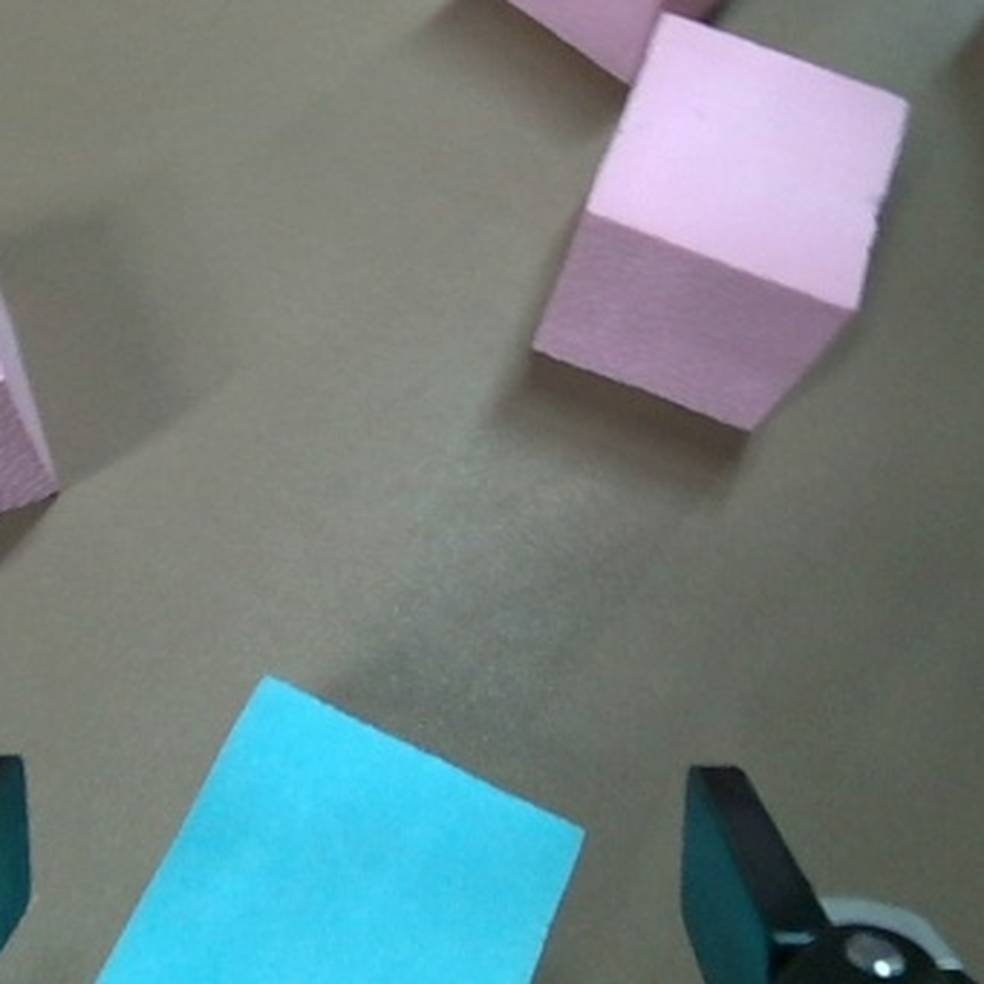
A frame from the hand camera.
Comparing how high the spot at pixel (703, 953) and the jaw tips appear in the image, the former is lower.
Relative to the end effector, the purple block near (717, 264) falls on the right.
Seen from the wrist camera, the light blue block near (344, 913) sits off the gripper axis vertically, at 1.6 cm down.
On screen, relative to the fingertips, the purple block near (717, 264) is higher.
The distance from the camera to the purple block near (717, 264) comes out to 23.0 cm.
